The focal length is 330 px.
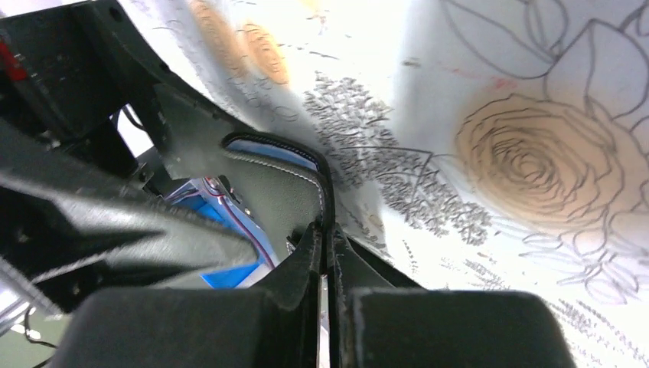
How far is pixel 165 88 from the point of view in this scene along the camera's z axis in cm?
16.6

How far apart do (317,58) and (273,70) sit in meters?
0.034

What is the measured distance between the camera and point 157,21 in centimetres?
20.8

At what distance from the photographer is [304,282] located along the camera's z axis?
8.0 centimetres

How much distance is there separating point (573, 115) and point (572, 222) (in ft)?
0.099

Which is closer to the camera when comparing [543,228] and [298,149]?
[543,228]

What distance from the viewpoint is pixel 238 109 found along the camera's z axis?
0.672 ft

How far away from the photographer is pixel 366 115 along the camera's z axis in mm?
113

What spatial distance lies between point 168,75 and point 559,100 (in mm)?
174

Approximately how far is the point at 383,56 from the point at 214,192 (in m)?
0.493

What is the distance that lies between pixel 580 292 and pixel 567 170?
0.044 m

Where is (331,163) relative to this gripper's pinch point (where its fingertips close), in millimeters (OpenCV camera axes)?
(3, -30, 9)

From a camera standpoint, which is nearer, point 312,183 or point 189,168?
point 312,183

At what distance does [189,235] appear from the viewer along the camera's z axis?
0.125 metres

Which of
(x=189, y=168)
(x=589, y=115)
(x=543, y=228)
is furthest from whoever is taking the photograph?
(x=189, y=168)

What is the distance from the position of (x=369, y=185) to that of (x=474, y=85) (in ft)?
0.245

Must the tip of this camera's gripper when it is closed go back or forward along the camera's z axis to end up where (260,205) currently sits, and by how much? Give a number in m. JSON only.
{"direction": "forward", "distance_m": 0.030}

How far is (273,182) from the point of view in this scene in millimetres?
157

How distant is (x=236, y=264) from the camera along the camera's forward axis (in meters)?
0.135

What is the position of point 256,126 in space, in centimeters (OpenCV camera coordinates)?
(-4.3, -3.7, 20.0)

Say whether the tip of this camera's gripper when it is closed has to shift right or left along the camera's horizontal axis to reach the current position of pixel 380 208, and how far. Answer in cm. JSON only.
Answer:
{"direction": "right", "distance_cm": 2.5}

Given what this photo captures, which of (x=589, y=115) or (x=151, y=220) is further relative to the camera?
(x=151, y=220)

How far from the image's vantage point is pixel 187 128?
17.8cm

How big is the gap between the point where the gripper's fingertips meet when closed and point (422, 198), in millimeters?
47

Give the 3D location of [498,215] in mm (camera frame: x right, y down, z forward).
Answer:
(51, 8, 98)

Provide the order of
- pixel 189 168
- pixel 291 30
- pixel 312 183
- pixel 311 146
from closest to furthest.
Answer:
pixel 291 30
pixel 312 183
pixel 311 146
pixel 189 168

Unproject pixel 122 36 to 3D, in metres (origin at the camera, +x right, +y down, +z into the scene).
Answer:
(-0.100, -0.074, 0.159)
